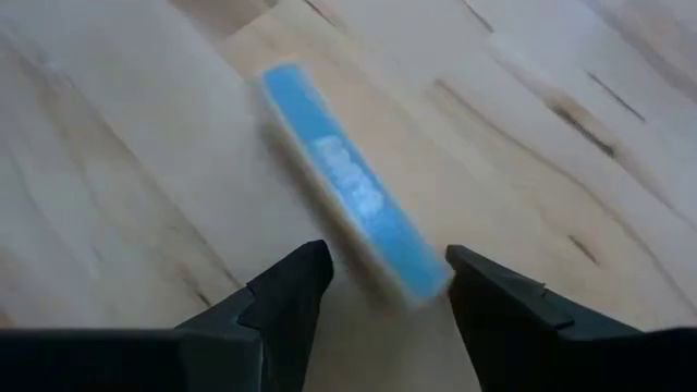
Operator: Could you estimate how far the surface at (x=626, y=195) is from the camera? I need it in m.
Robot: Around 0.120 metres.
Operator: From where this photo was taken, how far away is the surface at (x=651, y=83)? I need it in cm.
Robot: Around 13.2 centimetres.
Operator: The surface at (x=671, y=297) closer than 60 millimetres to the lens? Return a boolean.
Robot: False
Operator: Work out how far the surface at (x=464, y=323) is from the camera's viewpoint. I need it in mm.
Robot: About 92 millimetres from the camera.
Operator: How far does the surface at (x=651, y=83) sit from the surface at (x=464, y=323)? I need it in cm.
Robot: ~12.0 centimetres
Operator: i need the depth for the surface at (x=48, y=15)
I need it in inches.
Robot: It's 4.7 inches away.
